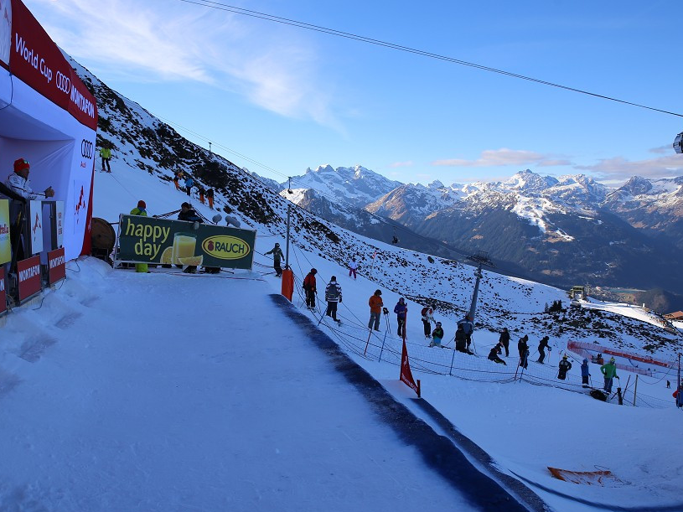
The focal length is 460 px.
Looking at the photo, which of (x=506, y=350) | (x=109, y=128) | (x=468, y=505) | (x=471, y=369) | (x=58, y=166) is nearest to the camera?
(x=468, y=505)

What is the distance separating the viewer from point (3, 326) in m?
5.71

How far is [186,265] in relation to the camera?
14352 mm

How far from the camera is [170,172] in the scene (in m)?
38.5

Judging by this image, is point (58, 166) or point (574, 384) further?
point (574, 384)

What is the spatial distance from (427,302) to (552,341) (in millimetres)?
12293

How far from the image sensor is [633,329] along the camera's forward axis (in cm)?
4485

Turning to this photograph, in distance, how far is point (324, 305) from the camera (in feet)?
68.1

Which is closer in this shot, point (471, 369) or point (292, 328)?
point (292, 328)

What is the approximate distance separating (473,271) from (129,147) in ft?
183

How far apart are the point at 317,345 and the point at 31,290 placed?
15.5ft

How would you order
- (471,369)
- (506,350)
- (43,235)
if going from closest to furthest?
(43,235) < (471,369) < (506,350)

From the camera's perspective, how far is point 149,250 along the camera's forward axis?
13.8m

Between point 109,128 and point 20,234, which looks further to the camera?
point 109,128

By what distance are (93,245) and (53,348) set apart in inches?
332

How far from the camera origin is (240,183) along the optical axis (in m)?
54.7

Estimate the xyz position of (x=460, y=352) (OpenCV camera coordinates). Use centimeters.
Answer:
(440, 362, 1786)

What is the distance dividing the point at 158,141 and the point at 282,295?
4093 cm

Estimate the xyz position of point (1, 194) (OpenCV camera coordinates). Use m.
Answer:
(-6.04, -1.09, 7.75)

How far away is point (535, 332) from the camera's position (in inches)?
1648

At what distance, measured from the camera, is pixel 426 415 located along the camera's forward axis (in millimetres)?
5410

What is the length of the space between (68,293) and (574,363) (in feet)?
95.6

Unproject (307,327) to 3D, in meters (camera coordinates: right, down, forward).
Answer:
(-0.67, 1.36, 8.79)
